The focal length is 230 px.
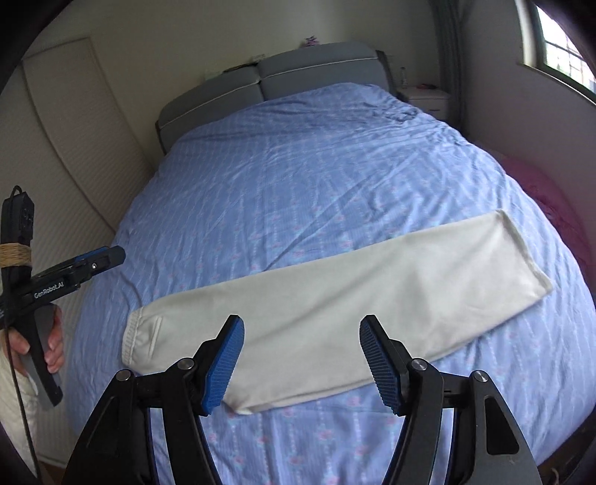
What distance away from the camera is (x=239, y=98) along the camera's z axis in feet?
4.35

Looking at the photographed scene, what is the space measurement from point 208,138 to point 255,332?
4.148 ft

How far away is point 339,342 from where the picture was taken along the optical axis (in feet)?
1.16

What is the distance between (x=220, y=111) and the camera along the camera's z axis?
1.35 metres

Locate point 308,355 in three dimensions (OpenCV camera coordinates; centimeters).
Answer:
(1.3, 16.2, 35.1)

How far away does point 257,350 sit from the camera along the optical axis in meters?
0.37

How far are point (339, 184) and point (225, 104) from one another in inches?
52.44

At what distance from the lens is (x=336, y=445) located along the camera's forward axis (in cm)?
25.4

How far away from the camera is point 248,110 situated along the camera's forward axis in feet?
4.01

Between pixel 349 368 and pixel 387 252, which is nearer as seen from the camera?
pixel 349 368

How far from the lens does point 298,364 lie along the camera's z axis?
344 mm

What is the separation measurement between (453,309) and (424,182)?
0.36m

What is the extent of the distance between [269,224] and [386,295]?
12.97 inches

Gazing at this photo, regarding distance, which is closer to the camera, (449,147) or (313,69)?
(449,147)

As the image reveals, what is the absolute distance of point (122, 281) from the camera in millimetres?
615

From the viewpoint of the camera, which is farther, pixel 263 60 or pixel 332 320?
pixel 263 60

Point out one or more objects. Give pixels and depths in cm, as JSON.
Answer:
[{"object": "nightstand", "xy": [428, 98], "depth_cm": 128.0}, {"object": "bed", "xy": [298, 157], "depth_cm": 75.9}, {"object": "pants", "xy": [335, 287], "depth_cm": 41.5}, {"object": "grey headboard", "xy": [317, 71], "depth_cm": 120.3}]

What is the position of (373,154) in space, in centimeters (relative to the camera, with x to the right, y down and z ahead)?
(23.7, -33.2, 67.3)
